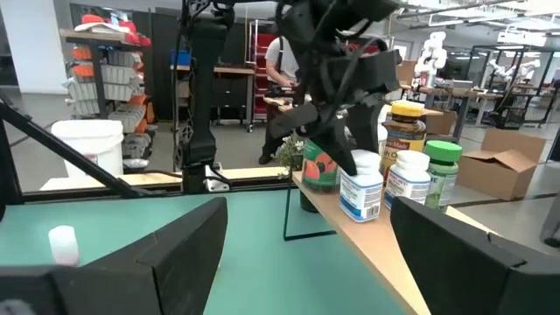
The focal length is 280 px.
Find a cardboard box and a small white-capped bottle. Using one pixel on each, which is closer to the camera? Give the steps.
Cardboard box: pixel (496, 169), depth ≈ 282.1 cm
Small white-capped bottle: pixel (360, 186), depth ≈ 34.4 cm
Comparison: 34.4 < 282.1
Answer: small white-capped bottle
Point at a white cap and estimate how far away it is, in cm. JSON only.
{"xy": [413, 160], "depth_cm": 36.0}
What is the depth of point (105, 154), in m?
2.080
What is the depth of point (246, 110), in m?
4.481
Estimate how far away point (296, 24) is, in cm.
32.9
